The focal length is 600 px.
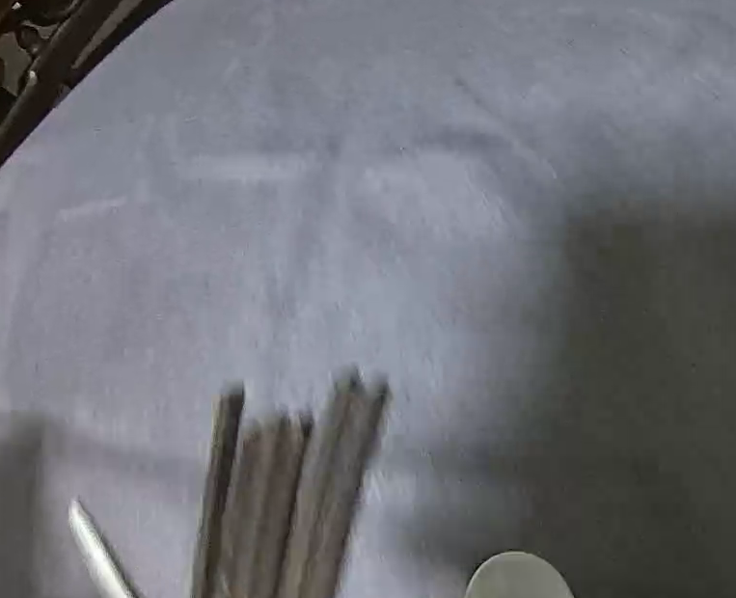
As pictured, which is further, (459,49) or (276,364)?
(459,49)

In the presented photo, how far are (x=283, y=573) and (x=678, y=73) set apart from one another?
0.651 ft

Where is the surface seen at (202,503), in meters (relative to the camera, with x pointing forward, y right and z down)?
(0.173, -0.054, 0.060)

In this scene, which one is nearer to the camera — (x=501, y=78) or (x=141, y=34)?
(x=501, y=78)

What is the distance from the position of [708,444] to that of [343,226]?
0.423 feet

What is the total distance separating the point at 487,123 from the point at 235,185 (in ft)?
0.33

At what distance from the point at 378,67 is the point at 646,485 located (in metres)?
0.19

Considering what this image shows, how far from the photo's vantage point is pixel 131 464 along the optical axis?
19.6 centimetres

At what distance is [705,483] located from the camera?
0.11 m

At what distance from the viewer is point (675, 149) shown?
15.8 cm

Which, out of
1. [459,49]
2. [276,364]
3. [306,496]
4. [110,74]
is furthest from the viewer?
[110,74]

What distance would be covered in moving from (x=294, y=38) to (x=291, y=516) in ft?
0.73

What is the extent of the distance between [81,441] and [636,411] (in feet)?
0.66

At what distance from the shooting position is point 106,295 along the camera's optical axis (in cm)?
24.6

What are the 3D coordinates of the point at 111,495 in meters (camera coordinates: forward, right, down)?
(0.195, -0.097, 0.063)

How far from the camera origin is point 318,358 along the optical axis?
176mm

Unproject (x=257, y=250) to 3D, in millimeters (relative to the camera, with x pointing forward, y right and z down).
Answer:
(209, -39, -18)

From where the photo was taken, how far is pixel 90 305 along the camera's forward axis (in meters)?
0.25

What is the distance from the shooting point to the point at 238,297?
203 millimetres

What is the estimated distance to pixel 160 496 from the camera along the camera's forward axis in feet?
0.60

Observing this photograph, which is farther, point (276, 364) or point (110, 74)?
point (110, 74)

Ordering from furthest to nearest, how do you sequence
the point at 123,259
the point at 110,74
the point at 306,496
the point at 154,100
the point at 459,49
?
1. the point at 110,74
2. the point at 154,100
3. the point at 123,259
4. the point at 459,49
5. the point at 306,496

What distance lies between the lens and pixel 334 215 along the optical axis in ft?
0.66
